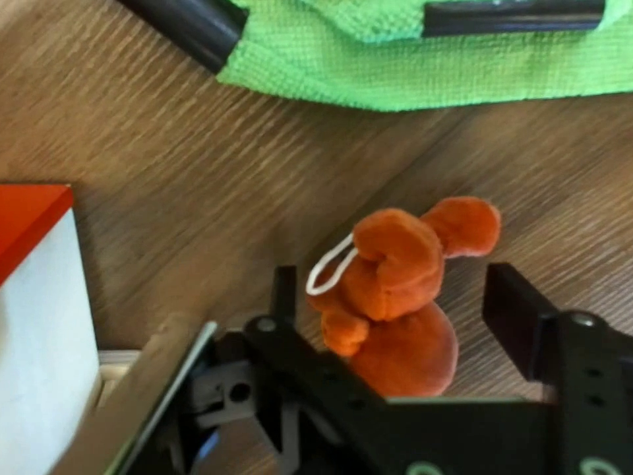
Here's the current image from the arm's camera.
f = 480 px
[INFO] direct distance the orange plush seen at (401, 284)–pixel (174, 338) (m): 0.067
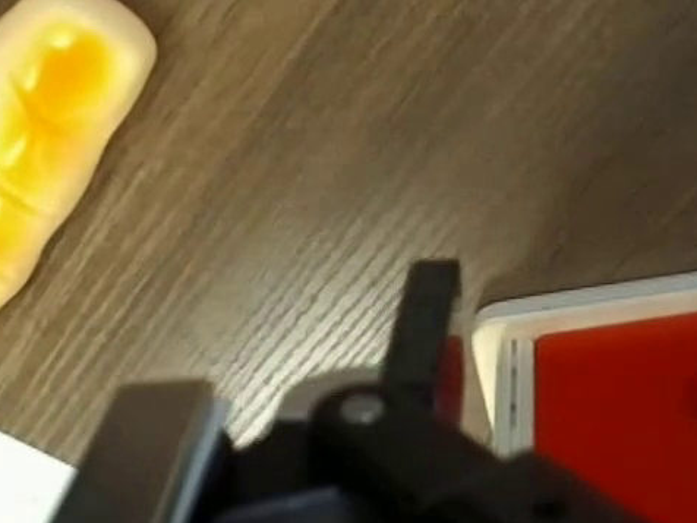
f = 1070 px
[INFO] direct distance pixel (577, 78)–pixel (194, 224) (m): 0.105
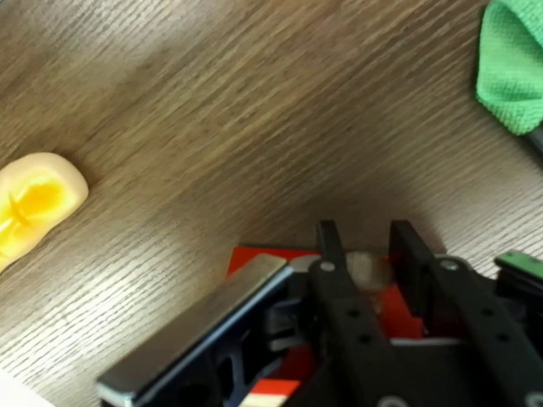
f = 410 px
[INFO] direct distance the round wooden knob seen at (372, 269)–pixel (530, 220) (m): 0.096
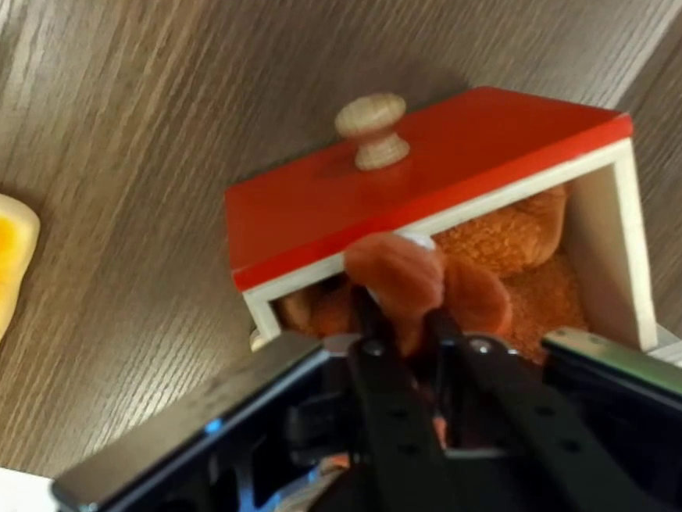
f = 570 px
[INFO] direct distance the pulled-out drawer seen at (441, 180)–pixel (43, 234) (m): 0.163
